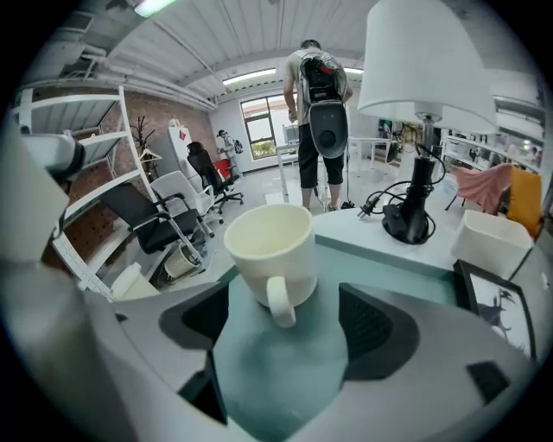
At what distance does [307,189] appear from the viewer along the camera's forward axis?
132.4 cm

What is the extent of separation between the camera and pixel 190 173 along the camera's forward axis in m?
1.831

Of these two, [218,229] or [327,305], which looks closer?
[327,305]

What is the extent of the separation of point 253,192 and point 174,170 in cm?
150.2

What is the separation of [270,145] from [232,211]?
3513 millimetres

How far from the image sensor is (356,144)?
3.230 metres

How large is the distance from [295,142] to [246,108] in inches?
139.40

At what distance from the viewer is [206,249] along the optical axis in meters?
1.286

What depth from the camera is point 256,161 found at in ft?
14.639

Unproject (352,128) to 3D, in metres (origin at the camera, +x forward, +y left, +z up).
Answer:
(3.502, -2.422, 3.051)

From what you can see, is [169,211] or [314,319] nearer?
[314,319]

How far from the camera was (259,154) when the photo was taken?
4.449m

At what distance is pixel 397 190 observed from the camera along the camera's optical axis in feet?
5.450

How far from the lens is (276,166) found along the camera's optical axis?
15.146 feet

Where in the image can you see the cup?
[271, 251]

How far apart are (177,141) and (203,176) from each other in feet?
2.342

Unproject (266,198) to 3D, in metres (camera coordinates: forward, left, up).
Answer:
(2.217, 0.225, 0.365)

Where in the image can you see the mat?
(284, 370)

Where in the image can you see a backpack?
(317, 94)

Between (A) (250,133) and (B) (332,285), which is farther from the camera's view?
(A) (250,133)
